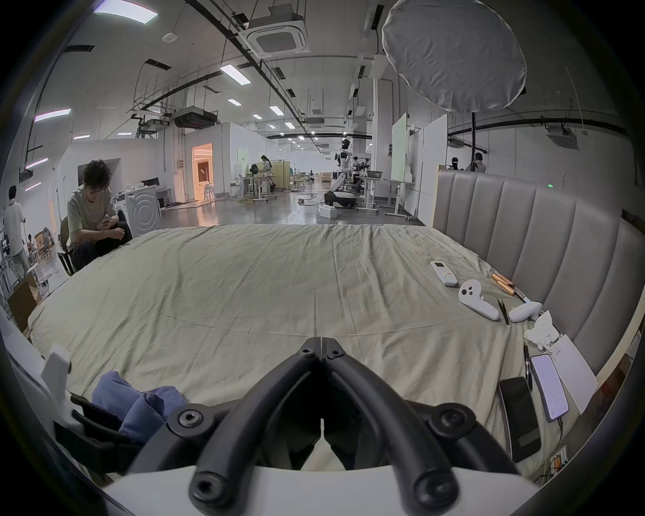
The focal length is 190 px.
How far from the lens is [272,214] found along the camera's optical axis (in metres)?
3.698

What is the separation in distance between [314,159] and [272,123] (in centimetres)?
236.6

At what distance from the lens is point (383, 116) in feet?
14.654

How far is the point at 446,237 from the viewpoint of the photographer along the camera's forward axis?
80.8cm

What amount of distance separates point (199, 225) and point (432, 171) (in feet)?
13.867

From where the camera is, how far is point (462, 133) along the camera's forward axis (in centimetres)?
580.6

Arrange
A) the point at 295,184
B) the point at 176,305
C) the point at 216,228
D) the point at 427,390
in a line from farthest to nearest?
the point at 295,184 > the point at 216,228 > the point at 176,305 > the point at 427,390

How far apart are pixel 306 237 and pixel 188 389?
2.280 ft

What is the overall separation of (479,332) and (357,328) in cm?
27.3

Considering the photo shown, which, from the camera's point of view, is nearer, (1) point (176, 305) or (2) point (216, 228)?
(1) point (176, 305)

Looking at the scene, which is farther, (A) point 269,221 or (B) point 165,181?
(B) point 165,181

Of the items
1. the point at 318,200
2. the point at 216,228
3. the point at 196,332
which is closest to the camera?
the point at 196,332

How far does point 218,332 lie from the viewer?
310mm

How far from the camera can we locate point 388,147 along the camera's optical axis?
15.688 feet

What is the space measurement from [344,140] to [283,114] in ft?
14.045

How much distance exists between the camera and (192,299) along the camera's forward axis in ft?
1.272

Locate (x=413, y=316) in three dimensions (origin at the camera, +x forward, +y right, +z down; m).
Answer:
(0.365, 0.192, 0.123)

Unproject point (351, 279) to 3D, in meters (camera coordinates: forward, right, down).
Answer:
(0.502, 0.076, 0.056)

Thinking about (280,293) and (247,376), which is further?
(280,293)

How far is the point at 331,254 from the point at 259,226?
0.504m

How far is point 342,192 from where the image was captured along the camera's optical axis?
155.43 inches

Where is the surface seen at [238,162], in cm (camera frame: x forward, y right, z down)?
(606.1, -314.7, -357.5)

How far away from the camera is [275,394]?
0.191ft
